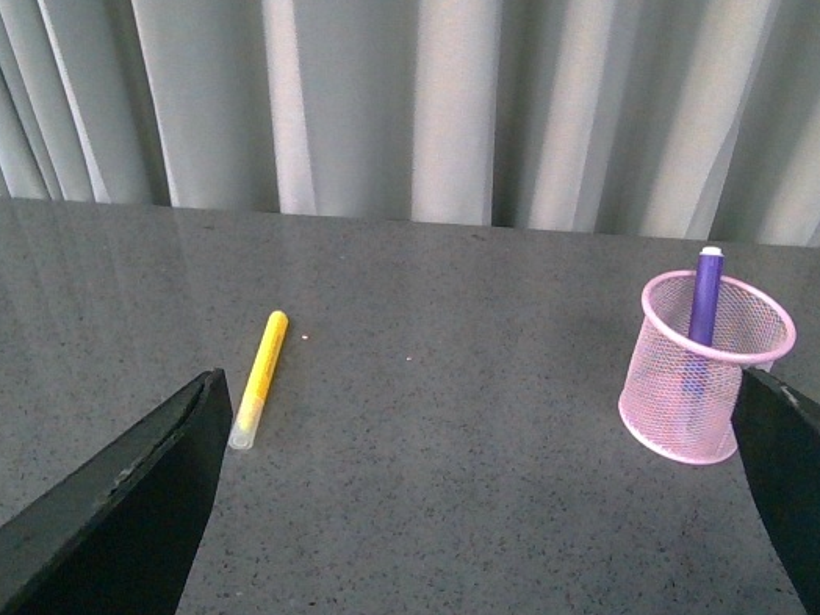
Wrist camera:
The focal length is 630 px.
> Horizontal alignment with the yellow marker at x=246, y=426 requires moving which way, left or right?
The yellow marker at x=246, y=426? left.
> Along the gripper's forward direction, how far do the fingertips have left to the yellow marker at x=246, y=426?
22.3 cm or so.
